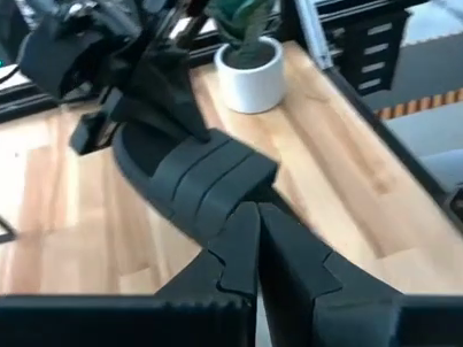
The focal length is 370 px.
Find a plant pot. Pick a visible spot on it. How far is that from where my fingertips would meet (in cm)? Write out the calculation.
Where the fingertips would meet: at (263, 222), depth ≈ 11.0 cm
Plant pot: at (253, 86), depth ≈ 52.1 cm
Ahead = object depth - fingertip depth = 52.1 - 11.0 = 41.1 cm
Right of the fingertips ≈ 2.4 cm
Down from the fingertips ≈ -11.7 cm
Distance = √(ahead² + right² + down²) = √(41.1² + 2.4² + (-11.7)²) = 42.8 cm
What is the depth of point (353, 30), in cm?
69.9
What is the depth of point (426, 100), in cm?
174.6
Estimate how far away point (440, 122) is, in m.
1.674
